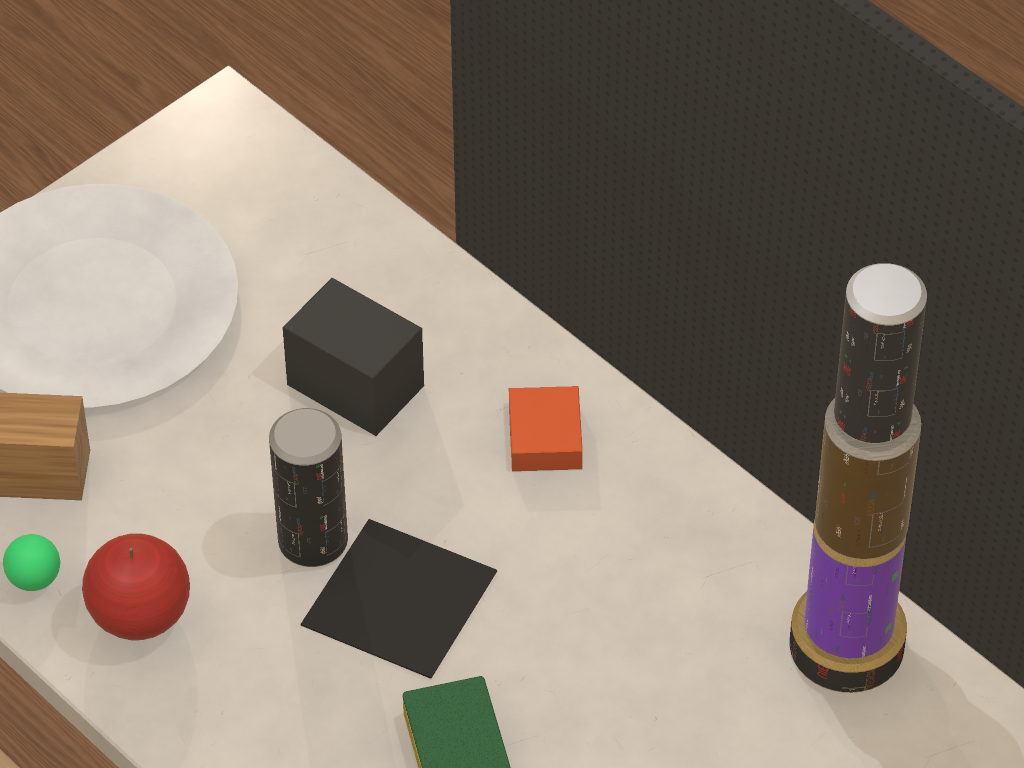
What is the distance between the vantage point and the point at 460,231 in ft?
11.767

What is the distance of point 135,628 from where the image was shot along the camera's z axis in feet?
8.933

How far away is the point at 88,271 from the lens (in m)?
2.988

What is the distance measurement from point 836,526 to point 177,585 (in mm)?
494

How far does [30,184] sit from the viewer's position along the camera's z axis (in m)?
4.051

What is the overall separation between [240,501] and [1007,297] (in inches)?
24.88

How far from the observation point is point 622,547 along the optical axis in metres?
2.816

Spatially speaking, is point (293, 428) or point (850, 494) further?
point (293, 428)

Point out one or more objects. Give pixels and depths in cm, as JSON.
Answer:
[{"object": "can", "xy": [865, 490], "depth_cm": 254.7}, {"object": "tile", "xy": [399, 598], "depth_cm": 278.4}]

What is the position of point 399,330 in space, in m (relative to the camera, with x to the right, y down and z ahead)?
(-0.087, -0.041, 2.858)

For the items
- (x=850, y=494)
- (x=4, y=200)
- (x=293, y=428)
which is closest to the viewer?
(x=850, y=494)

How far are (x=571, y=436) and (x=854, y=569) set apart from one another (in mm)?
319

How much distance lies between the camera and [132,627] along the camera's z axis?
107.16 inches

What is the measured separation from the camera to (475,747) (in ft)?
8.762

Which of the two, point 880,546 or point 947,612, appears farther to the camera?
point 947,612

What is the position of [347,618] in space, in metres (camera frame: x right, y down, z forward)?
(-0.123, 0.175, 2.773)

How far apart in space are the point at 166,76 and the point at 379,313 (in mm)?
1347

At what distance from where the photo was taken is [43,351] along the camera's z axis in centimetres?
293.5
